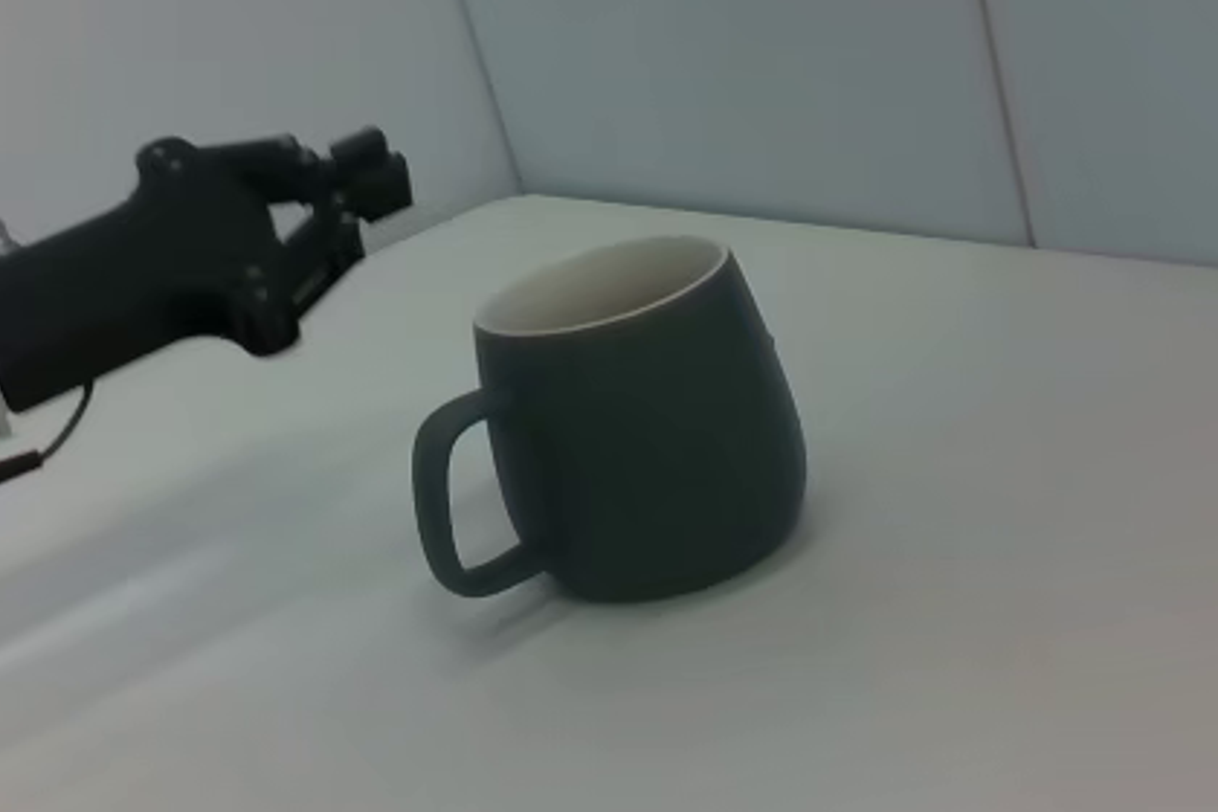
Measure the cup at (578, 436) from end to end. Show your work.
Real span: about 11.5 cm
Endpoints: (414, 478), (785, 385)
Span in pixels = sqrt((785 - 414)^2 + (478 - 385)^2) = 382 px
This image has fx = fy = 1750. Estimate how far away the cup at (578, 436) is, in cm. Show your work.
Depth = focal length * real span / span in pixels = 1750 * 11.5 / 382 = 52.7 cm
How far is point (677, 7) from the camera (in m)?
0.824
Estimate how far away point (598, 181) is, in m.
0.949
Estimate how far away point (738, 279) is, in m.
0.523
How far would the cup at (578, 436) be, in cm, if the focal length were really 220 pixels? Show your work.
Depth = focal length * real span / span in pixels = 220 * 11.5 / 382 = 6.6 cm
